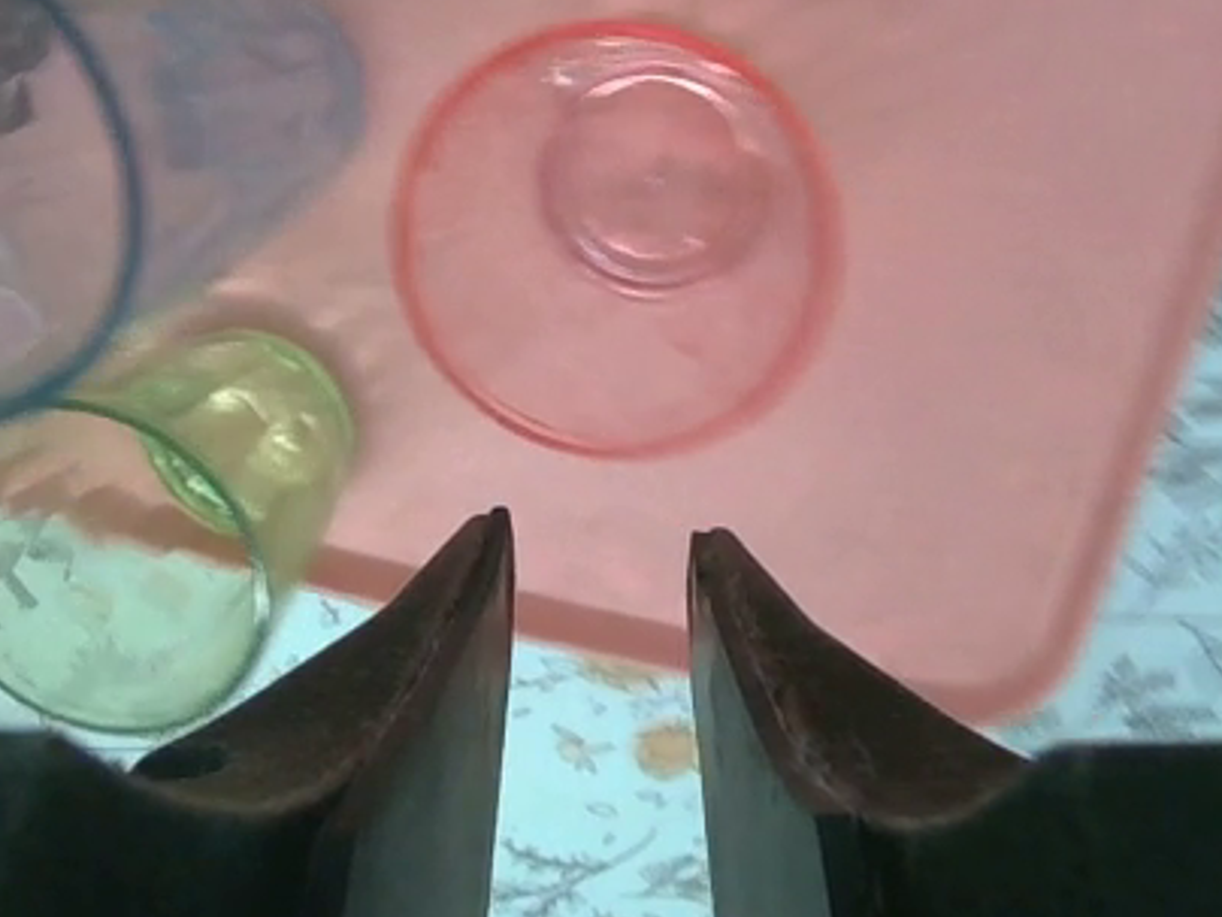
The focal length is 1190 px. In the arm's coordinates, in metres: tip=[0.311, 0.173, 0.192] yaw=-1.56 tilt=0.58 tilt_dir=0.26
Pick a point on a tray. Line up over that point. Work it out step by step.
Tray: at (1093, 128)
Where the gripper would land: (713, 267)
Error right in the image: about 0.092 m
Error up in the image: about 0.038 m
Image right, in the arm's axes = (cos(yaw), sin(yaw)) = (cos(-1.56), sin(-1.56)) = (0.011, -1.000)
Image up, in the arm's axes = (-sin(yaw), cos(yaw)) = (1.000, 0.011)
Move = error right * image right + error up * image up = 0.092 * (0.011, -1.000) + 0.038 * (1.000, 0.011) = (0.039, -0.092) m
New position = tip + move = (0.311, 0.173) + (0.039, -0.092) = (0.350, 0.081) m
Length of the move = sqrt(0.039^2 + (-0.092)^2) = 0.100 m
Already lined up (within 0.02 m)? 0.100 >= 0.02, so no
